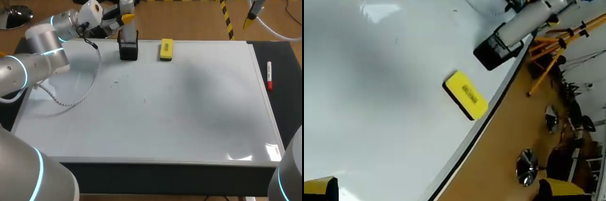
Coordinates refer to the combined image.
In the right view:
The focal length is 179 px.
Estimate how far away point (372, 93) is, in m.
0.318
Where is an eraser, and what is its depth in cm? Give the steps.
Position in the image: (466, 93)
Edge pixels: (450, 75), (483, 115)
Size in the image = sqrt((483 - 450)^2 + (115 - 75)^2) = 52 px
Physical size: about 11.3 cm
Depth = focal length * physical size / size in the image = 179 * 11.3 / 52 = 38.9 cm
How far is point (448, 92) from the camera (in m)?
0.391
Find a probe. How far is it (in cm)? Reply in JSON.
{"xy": [529, 23], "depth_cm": 30.2}
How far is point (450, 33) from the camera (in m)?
0.437
